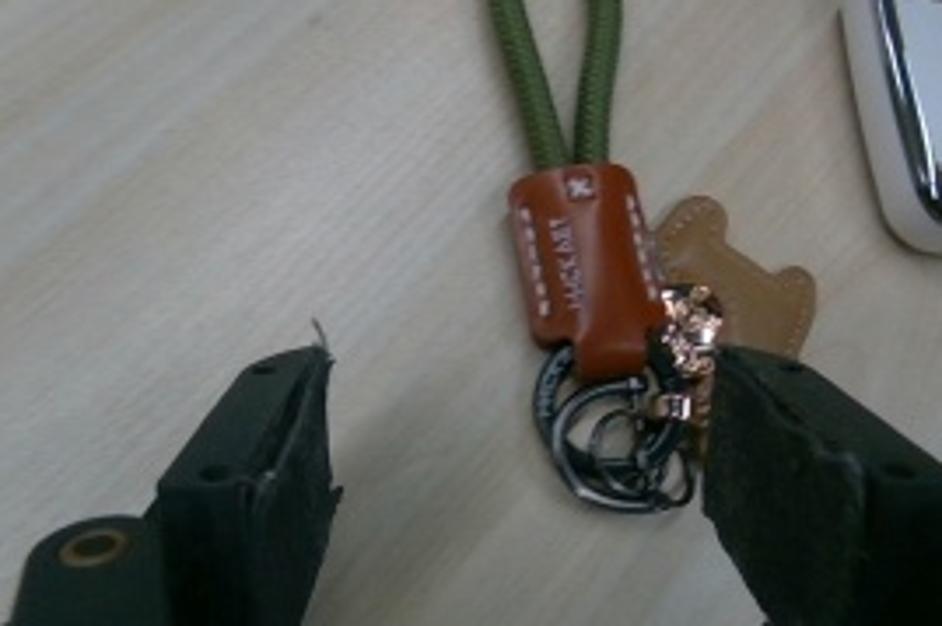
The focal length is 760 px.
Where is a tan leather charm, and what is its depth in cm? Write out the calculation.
Location: (590, 285)
Edge pixels: (568, 166), (607, 375)
Apparent size = √((607 - 568)² + (375 - 166)²) = 213 px
Actual size ≈ 4.0 cm
Distance = focal length × actual size / apparent size = 760 × 4.0 / 213 = 14.3 cm
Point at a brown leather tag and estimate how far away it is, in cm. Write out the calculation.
Location: (765, 299)
Edge pixels: (663, 227), (803, 338)
Apparent size = √((803 - 663)² + (338 - 227)²) = 179 px
Actual size ≈ 3.7 cm
Distance = focal length × actual size / apparent size = 760 × 3.7 / 179 = 15.7 cm
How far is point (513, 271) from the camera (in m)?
0.147
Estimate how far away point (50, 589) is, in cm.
6.1
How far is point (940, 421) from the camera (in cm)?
15.7
